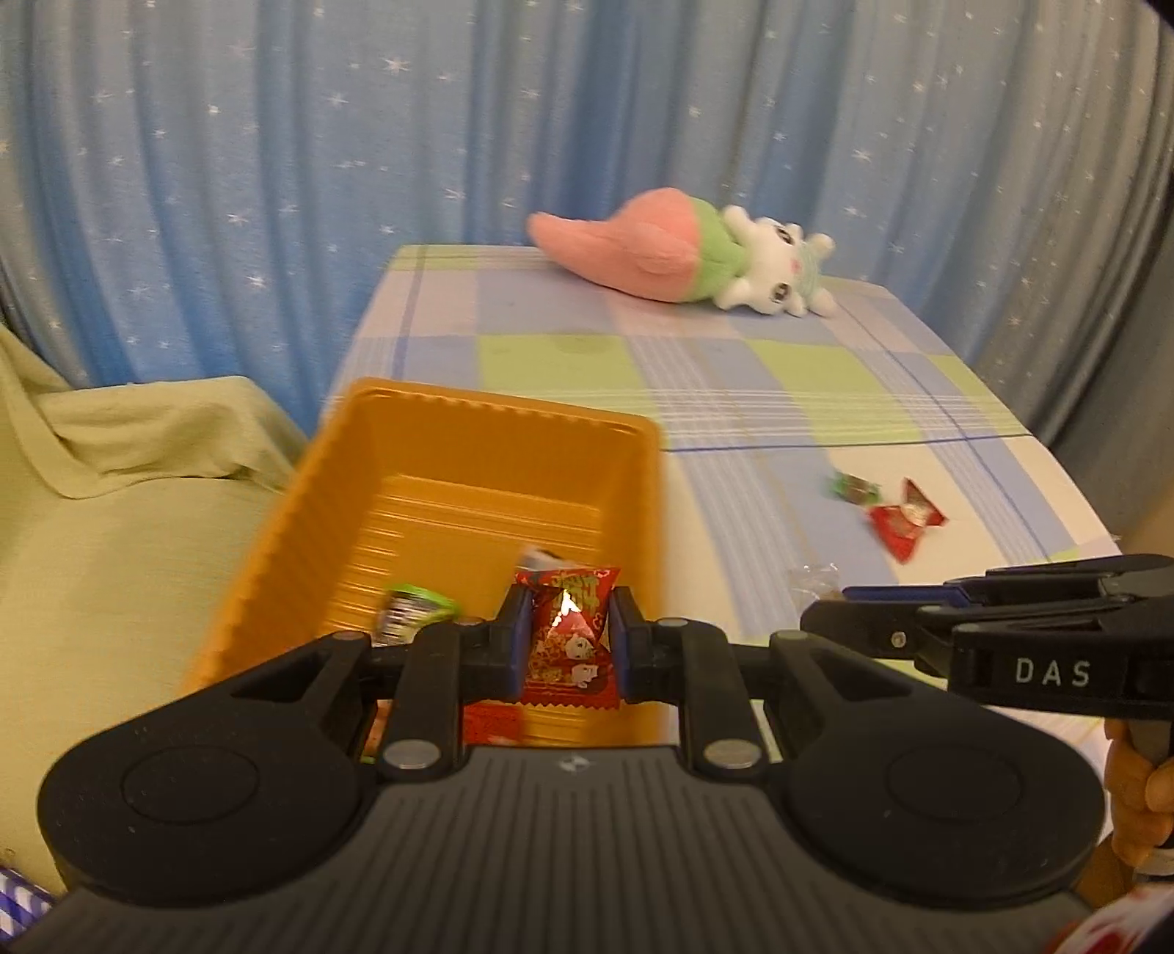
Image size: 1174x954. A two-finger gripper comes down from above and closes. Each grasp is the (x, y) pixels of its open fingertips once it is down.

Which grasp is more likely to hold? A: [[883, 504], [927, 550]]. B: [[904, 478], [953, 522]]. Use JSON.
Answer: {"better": "A", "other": "misses"}

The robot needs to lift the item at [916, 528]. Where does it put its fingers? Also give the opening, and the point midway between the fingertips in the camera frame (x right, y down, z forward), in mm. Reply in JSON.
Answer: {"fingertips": [[879, 498], [930, 547]], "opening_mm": 63, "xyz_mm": [276, 48, 392]}

